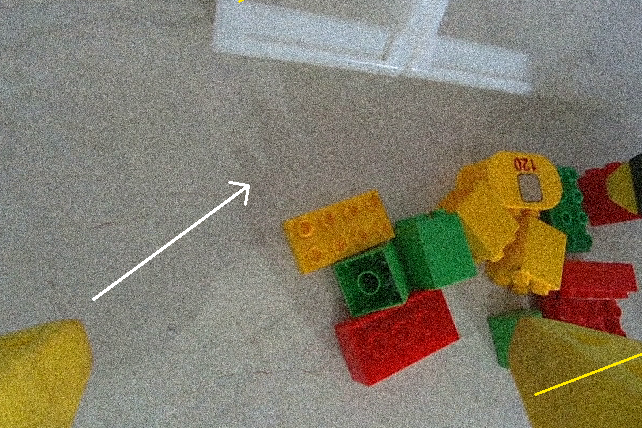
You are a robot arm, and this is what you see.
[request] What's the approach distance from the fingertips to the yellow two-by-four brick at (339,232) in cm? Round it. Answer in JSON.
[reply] {"value_cm": 14}
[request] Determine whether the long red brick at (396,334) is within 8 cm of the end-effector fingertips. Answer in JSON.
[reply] {"value": false}
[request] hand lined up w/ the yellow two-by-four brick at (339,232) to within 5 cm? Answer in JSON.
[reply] {"value": false}
